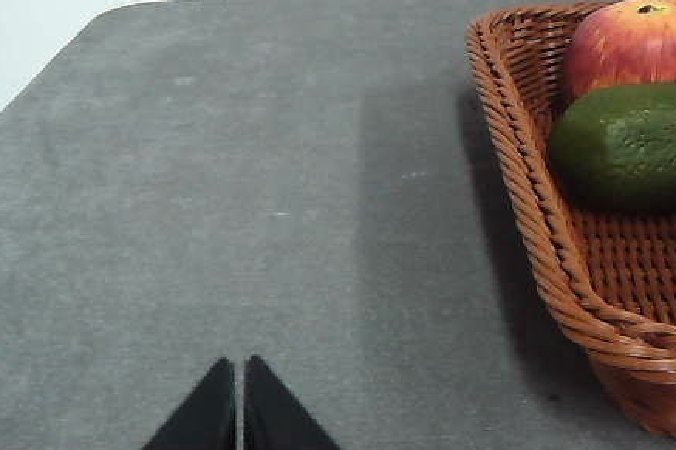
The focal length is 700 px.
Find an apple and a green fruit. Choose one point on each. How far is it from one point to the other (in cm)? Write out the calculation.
Apple: at (639, 39), depth ≈ 33.6 cm
Green fruit: at (636, 146), depth ≈ 29.5 cm
Gap across the image ≈ 6.0 cm
Depth gap = 33.6 − 29.5 = 4.1 cm
Distance = √(gap across the image² + depth gap²) = √(6.0² + 4.1²) = 7.3 cm
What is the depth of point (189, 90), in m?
0.533
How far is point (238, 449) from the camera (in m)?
0.243
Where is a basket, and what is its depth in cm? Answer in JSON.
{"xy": [619, 285], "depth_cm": 28.4}
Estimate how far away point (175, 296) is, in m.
0.327
